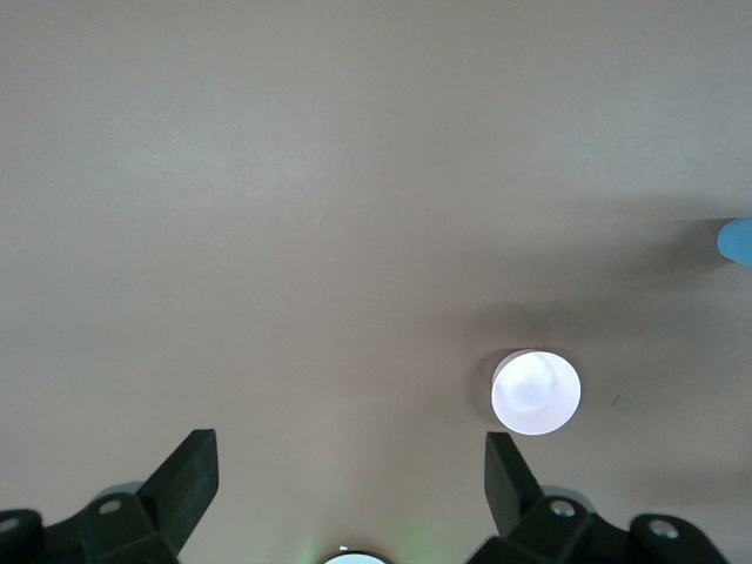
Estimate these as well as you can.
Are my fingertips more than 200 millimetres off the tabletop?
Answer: yes
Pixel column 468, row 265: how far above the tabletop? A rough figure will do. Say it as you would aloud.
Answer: zero millimetres
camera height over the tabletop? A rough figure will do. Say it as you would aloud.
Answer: six hundred eight millimetres
